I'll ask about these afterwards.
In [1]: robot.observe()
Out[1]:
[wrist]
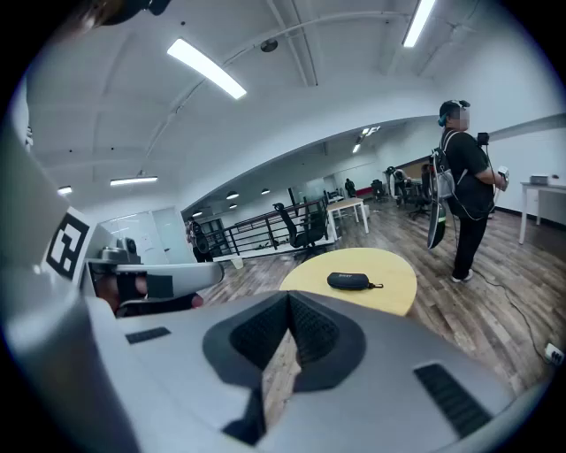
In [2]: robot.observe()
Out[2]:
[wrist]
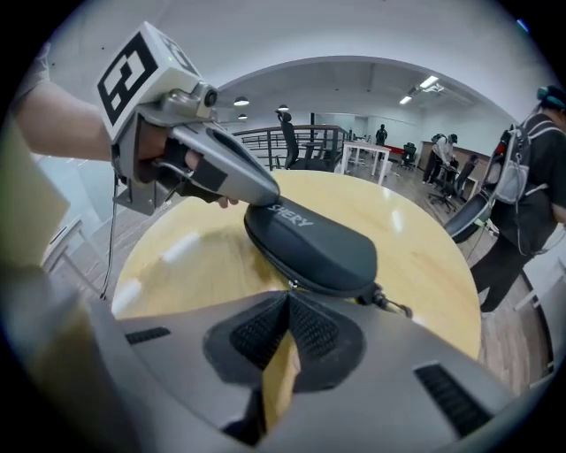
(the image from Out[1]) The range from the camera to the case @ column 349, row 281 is 0.47 metres.
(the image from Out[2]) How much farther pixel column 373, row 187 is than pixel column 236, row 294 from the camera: 0.21 metres.
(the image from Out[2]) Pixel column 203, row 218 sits 0.23 metres from the camera.
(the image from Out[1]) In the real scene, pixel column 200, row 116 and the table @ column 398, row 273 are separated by 4.48 metres, point to point.
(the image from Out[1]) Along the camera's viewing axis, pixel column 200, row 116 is 2.50 metres out.
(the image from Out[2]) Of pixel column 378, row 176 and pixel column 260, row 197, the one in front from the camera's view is pixel column 260, row 197.
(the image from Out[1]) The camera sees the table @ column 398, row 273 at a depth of 0.43 metres.
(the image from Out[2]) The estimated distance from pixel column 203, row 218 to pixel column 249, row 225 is 0.16 metres.
